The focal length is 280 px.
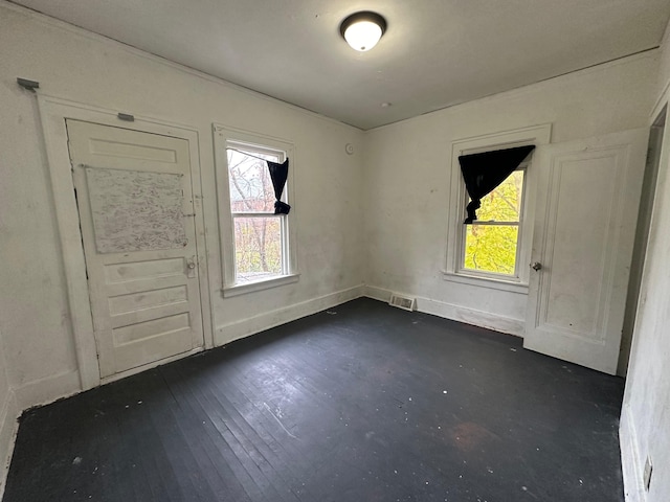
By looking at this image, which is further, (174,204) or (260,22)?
(174,204)

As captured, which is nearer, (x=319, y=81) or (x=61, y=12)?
(x=61, y=12)

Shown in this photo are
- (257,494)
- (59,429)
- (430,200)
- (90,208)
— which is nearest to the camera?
(257,494)

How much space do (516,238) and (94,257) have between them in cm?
409

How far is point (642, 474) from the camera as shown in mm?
1263

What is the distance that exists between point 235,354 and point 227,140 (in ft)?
7.15

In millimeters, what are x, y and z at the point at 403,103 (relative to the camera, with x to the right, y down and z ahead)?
(822, -1776, 3340)

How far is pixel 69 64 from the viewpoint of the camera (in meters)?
2.02

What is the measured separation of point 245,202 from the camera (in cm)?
313

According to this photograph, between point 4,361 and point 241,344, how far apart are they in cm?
166

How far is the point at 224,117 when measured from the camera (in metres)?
2.84

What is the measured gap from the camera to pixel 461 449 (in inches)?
65.1

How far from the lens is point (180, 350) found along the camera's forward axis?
2.69 meters

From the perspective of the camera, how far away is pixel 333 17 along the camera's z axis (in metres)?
1.89

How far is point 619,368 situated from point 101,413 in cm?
412

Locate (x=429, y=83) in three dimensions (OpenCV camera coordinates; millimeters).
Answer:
(968, -1717, 2846)

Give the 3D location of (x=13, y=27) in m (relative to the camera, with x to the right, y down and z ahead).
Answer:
(-2.09, -1.45, 1.81)

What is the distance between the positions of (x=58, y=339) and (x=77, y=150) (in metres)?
1.43

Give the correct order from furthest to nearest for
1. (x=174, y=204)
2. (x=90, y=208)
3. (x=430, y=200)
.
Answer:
1. (x=430, y=200)
2. (x=174, y=204)
3. (x=90, y=208)

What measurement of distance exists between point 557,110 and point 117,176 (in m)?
4.05

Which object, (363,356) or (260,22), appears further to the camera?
(363,356)

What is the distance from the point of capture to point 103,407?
2.01 metres

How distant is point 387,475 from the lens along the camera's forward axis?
4.89ft
